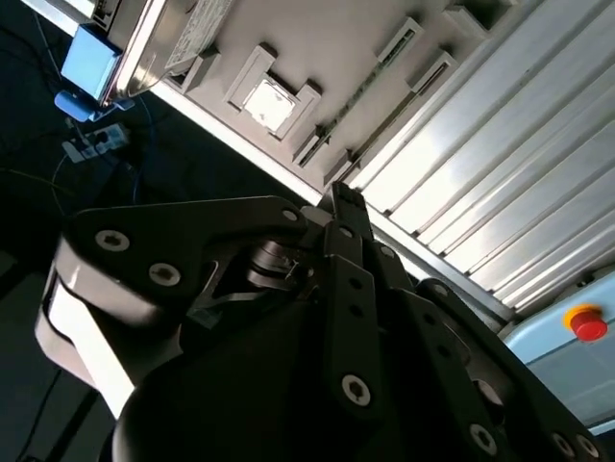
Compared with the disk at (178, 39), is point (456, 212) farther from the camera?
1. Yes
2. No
1.
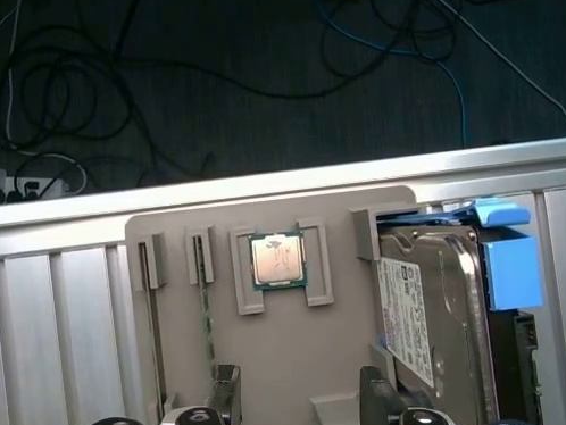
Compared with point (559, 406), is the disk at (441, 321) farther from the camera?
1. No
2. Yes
1.
